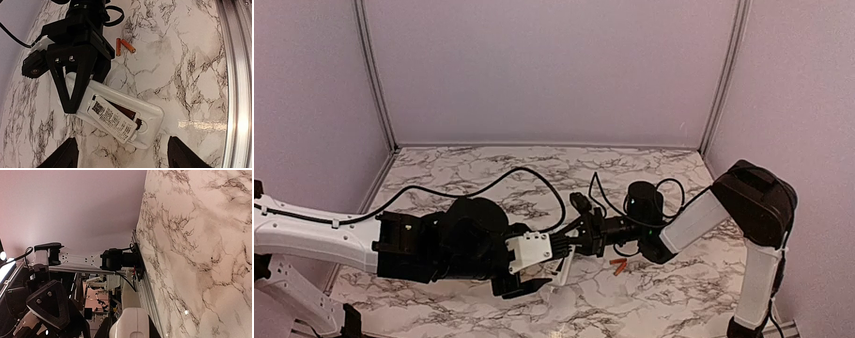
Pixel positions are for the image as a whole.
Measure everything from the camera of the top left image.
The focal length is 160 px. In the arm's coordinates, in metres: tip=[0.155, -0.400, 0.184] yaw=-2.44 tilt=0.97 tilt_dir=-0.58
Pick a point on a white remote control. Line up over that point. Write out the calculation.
White remote control: pixel (152, 112)
Going straight down, the gripper lands at: (145, 143)
Offset right in the image ~ 0.011 m
Offset up in the image ~ 0.030 m
Image right, in the arm's axes = (cos(yaw), sin(yaw)) = (cos(-2.44), sin(-2.44)) = (-0.764, -0.645)
Image up, in the arm's axes = (-sin(yaw), cos(yaw)) = (0.645, -0.764)
Move = offset right * image right + offset up * image up = 0.011 * (-0.764, -0.645) + 0.030 * (0.645, -0.764) = (0.011, -0.030) m
Goal = tip + move = (0.155, -0.400) + (0.011, -0.030) = (0.166, -0.430) m
Distance to move = sqrt(0.011**2 + (-0.030)**2) = 0.032 m
Lined up before moving (within 0.02 m)? 0.032 >= 0.02, so no
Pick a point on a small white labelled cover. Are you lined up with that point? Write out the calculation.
Small white labelled cover: pixel (111, 120)
Going straight down, the gripper lands at: (145, 143)
Offset right in the image ~ -0.031 m
Offset up in the image ~ 0.025 m
Image right, in the arm's axes = (cos(yaw), sin(yaw)) = (cos(-2.44), sin(-2.44)) = (-0.764, -0.645)
Image up, in the arm's axes = (-sin(yaw), cos(yaw)) = (0.645, -0.764)
Move = offset right * image right + offset up * image up = -0.031 * (-0.764, -0.645) + 0.025 * (0.645, -0.764) = (0.040, 0.001) m
Goal = tip + move = (0.155, -0.400) + (0.040, 0.001) = (0.195, -0.399) m
Distance to move = sqrt(0.040**2 + 0.001**2) = 0.040 m
Lined up (within 0.02 m)? 0.040 >= 0.02, so no
